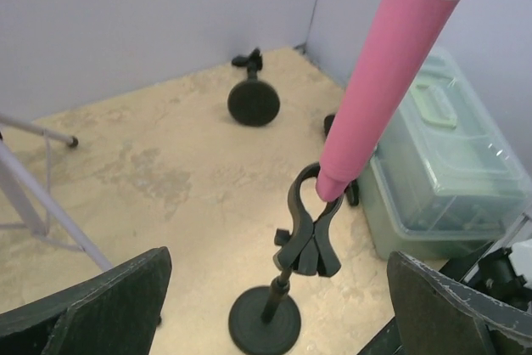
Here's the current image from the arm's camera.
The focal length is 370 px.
Looking at the image, how far left or right of the fingertips is the tripod leg at 0,151? Tell me briefly.
11.8 inches to the left, approximately.
Given the gripper's current pointing direction, how far ahead of the fingertips is the tripod leg at 0,151? Answer in a sentence.
The tripod leg at 0,151 is 8.0 inches ahead.
